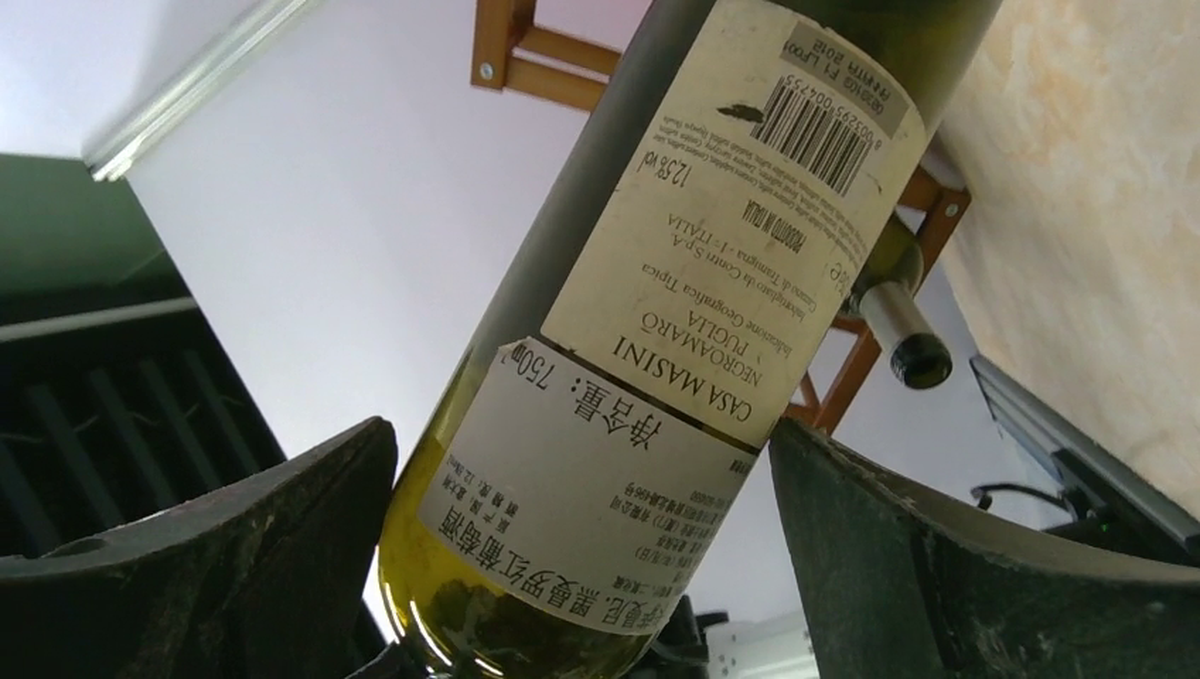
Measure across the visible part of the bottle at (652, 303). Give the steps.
Actual size ≈ 6.2 cm
Endpoints: (527, 236), (796, 380)
Size in pixels = √((796 - 527)² + (380 - 236)²) = 305 px
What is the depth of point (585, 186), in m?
0.12
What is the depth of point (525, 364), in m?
0.12
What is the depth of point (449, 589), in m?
0.12
